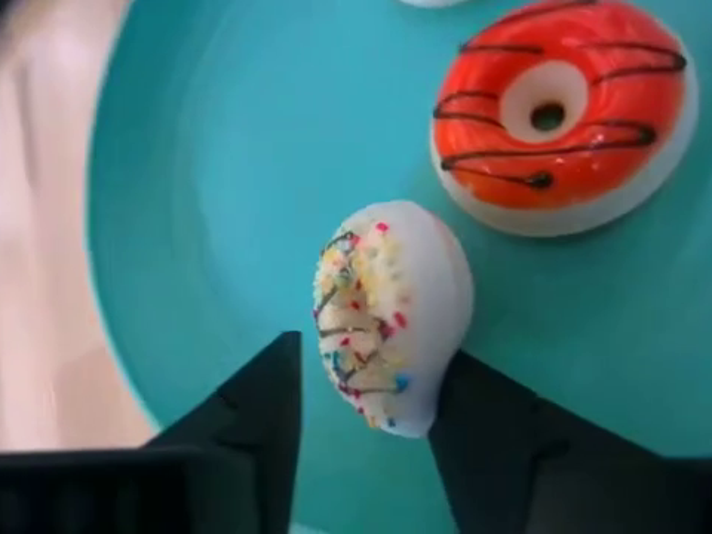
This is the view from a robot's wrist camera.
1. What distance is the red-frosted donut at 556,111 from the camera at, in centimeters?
10.1 centimeters
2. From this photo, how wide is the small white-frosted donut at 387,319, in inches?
1.2 inches
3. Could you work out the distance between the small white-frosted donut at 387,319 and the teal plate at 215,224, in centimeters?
9.6 centimeters
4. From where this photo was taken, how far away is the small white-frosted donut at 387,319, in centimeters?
8.6 centimeters
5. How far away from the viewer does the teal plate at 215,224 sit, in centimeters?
16.4 centimeters
